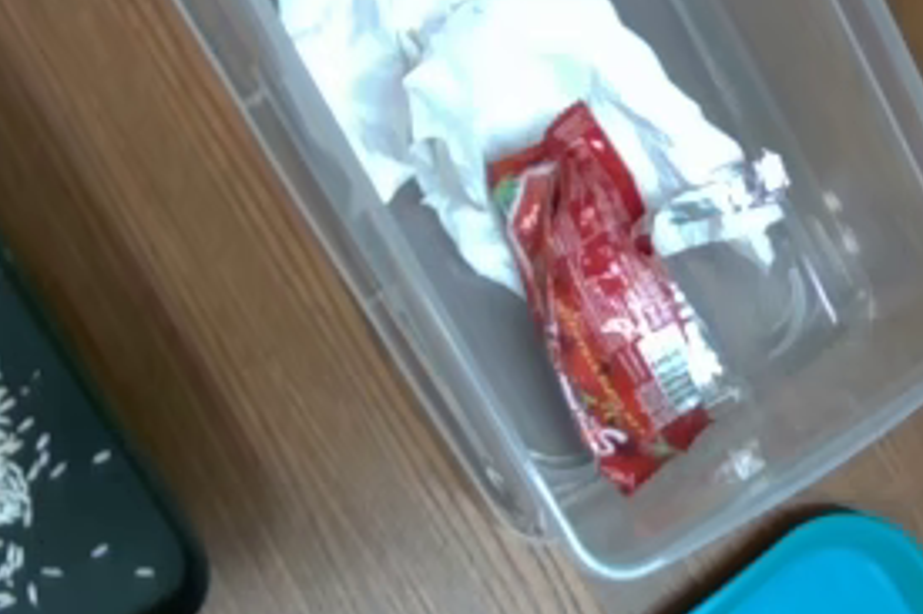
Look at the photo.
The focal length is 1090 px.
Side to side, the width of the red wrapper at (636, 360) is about 5.1 centimetres.
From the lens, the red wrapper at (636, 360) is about 41.1 centimetres away.
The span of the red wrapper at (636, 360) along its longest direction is 12.7 centimetres.
